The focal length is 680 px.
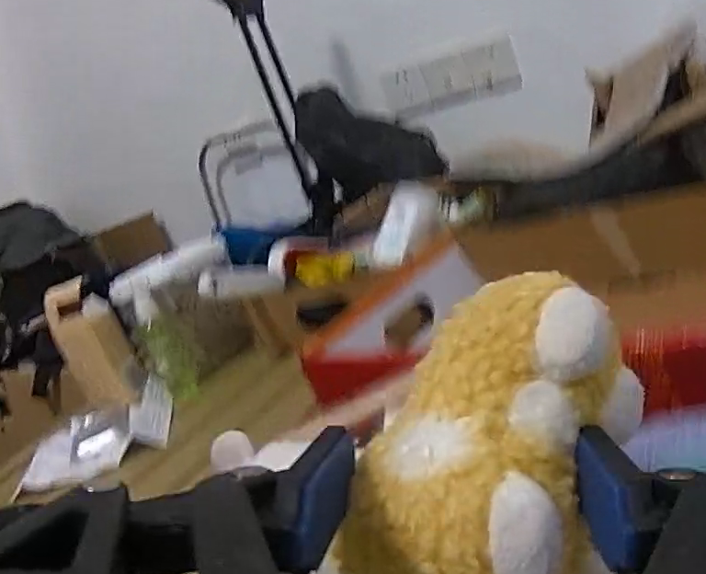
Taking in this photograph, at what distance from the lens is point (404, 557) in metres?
0.122

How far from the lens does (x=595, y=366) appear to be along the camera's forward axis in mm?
137

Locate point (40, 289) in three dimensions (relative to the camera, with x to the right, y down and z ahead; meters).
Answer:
(-0.785, 0.007, 1.588)

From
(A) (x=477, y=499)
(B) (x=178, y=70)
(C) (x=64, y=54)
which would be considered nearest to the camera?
(A) (x=477, y=499)

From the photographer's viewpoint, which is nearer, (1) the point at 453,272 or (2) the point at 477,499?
(2) the point at 477,499

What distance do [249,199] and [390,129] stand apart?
0.537m

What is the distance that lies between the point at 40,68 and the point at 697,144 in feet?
5.607

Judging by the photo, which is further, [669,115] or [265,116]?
[265,116]

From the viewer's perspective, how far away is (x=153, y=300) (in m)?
0.678

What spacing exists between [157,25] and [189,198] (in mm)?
412

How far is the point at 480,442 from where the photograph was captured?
0.426 ft

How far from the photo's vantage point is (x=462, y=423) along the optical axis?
0.441 ft

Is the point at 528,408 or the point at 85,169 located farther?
the point at 85,169

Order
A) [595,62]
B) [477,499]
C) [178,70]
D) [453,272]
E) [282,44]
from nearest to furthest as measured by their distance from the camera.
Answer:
[477,499], [453,272], [595,62], [282,44], [178,70]

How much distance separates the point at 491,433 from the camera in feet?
0.429

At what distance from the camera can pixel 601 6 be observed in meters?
0.949

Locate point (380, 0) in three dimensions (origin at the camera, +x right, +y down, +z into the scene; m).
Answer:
(0.036, -0.509, 1.148)

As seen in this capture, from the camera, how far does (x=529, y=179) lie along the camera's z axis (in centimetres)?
65.5

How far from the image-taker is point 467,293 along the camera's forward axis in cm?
58.0

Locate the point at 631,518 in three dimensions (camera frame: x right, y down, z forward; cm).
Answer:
(3.9, 3.4, 8.9)

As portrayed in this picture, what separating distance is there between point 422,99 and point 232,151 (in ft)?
1.562

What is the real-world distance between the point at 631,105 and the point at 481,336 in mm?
614

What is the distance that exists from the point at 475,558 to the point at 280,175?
1334mm
